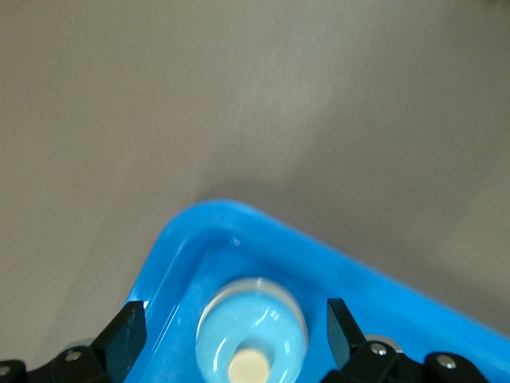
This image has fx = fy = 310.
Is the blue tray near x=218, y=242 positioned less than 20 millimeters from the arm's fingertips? No
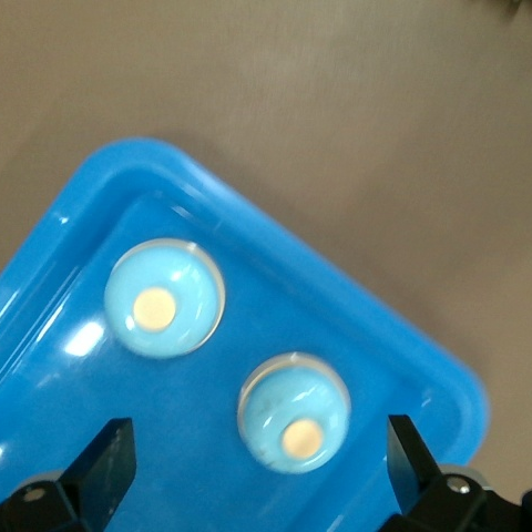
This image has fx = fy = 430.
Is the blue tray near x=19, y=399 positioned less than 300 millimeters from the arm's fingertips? Yes
